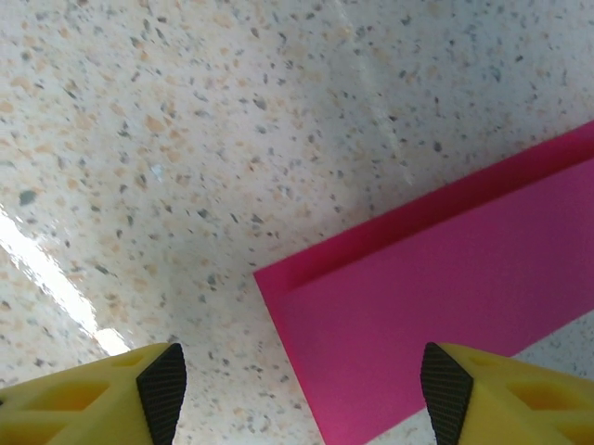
the sheet near x=445, y=324 left or right of hand ... Right
remaining fingertip advance to the sheet near x=445, y=324 ... 0.051 metres
